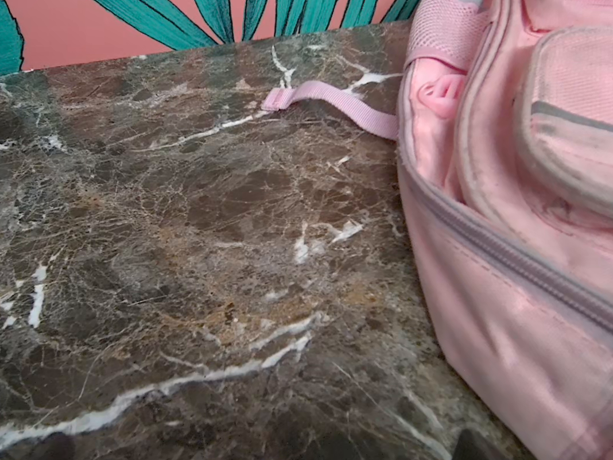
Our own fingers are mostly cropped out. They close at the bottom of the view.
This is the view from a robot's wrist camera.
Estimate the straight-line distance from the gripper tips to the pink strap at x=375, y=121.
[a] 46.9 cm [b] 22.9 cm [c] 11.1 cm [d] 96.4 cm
[b]
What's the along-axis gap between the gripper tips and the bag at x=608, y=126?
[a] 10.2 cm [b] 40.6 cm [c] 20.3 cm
[a]
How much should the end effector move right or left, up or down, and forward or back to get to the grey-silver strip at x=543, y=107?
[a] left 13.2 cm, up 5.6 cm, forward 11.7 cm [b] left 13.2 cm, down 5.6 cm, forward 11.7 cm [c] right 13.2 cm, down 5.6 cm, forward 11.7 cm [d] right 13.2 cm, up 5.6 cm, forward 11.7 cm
[d]
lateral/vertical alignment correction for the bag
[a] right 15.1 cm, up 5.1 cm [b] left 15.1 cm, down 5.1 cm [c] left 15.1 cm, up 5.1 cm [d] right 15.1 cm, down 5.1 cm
[a]
